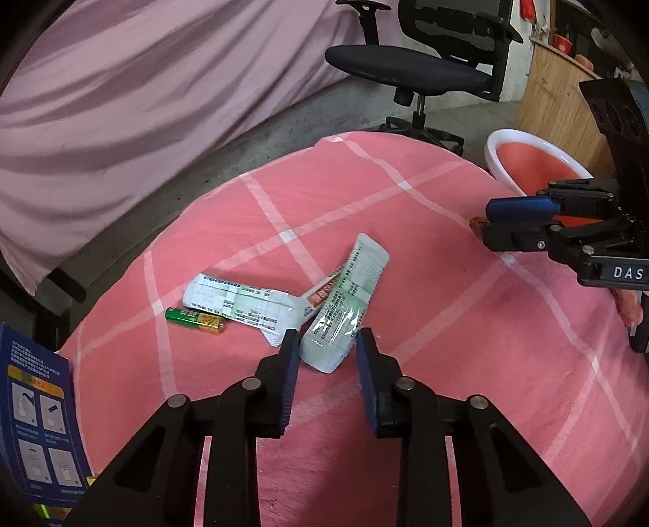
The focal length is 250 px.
- How far does the camera sit from pixel (351,63)?
- Roughly 50.7 centimetres.
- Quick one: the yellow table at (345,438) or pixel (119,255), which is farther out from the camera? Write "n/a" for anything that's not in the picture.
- n/a
- For the black office chair and pixel (282,95), whose distance to the camera is larger? Write "n/a" for anything that's not in the picture.
- Pixel (282,95).
- Camera-to-pink checked cloth at (426,227) range? Write "n/a" for anything that's not in the picture.
- Roughly 14.6 centimetres.
